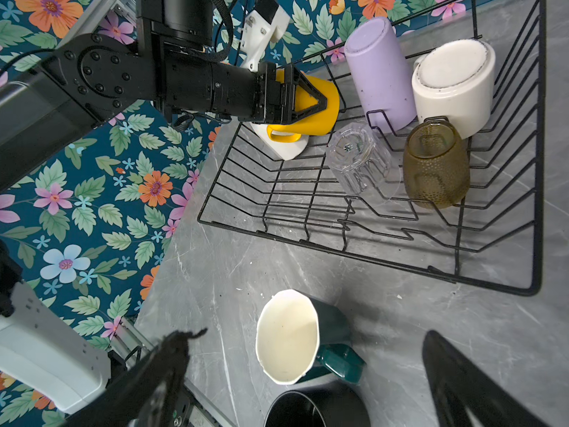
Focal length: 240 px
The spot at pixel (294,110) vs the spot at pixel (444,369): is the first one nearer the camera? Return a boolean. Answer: false
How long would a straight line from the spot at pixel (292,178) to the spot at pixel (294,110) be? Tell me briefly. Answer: From the spot at pixel (292,178) to the spot at pixel (294,110) it is 19 cm.
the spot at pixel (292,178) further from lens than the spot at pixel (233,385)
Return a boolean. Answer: true
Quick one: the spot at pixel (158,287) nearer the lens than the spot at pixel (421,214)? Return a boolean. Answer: false
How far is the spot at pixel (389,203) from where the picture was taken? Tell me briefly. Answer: The z-distance from the camera to the spot at pixel (389,203) is 35 cm.
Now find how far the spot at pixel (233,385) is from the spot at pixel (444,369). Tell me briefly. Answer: Between the spot at pixel (444,369) and the spot at pixel (233,385), the distance is 42 cm.
